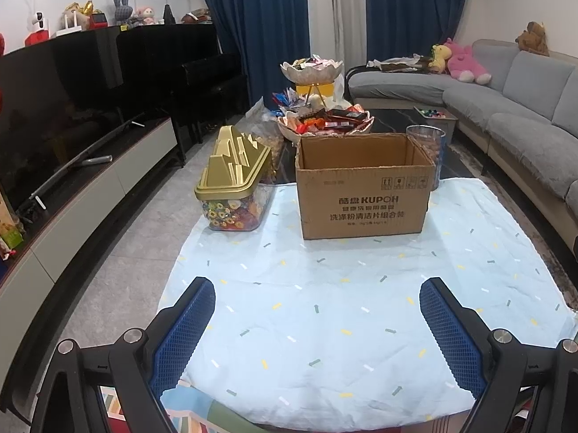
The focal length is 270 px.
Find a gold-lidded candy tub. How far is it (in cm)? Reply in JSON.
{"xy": [234, 186], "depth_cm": 49.4}
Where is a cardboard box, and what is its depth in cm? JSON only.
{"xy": [365, 186], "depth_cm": 44.3}
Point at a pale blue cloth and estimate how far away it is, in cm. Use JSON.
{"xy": [320, 302], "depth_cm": 39.8}
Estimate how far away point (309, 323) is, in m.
0.367
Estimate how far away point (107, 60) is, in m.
1.155
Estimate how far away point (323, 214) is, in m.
0.478
